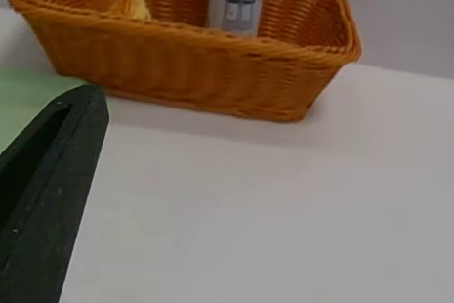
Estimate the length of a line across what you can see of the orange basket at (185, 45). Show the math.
Actual size: about 27.2 cm
Edges: (8, 2), (351, 62)
Size in pixels = sqrt((351 - 8)^2 + (62 - 2)^2) = 348 px
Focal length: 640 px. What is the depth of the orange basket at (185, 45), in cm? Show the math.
Distance from the camera = focal length * actual size / size in pixels = 640 * 27.2 / 348 = 50.0 cm
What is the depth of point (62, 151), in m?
0.102
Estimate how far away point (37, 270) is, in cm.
9.2
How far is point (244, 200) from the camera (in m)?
0.461
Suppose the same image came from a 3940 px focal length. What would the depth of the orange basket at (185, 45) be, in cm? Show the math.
Distance from the camera = focal length * actual size / size in pixels = 3940 * 27.2 / 348 = 308.0 cm
